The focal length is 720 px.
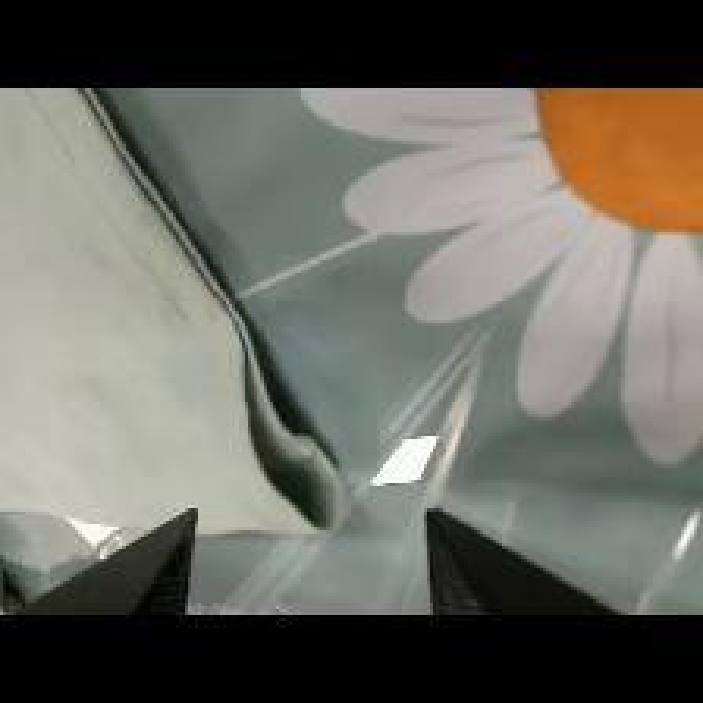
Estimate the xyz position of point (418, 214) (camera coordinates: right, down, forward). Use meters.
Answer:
(0.022, -0.035, 0.142)

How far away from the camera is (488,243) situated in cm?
13.7

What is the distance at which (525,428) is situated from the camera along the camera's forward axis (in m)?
0.162

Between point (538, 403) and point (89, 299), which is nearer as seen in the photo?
point (538, 403)

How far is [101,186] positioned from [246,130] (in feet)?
0.188

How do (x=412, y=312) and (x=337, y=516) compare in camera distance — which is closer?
(x=412, y=312)

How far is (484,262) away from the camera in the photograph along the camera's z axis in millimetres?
140

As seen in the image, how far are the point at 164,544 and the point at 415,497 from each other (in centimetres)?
7.3

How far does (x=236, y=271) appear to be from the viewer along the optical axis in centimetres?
18.3

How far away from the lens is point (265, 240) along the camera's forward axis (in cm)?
17.0

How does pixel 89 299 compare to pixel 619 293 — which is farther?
pixel 89 299

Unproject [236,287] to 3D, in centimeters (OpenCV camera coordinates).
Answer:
(-1.8, -2.7, 18.7)

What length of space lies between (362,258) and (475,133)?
40 mm

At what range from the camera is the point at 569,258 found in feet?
0.427

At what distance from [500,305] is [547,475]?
0.047 metres

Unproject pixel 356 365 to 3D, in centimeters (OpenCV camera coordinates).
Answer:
(1.3, -0.6, 18.0)

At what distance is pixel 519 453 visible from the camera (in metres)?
0.168

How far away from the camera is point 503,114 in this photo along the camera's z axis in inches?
4.75

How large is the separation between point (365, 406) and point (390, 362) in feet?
0.064

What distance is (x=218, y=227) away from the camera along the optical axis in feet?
0.578

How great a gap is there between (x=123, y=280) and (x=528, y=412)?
12.3 centimetres
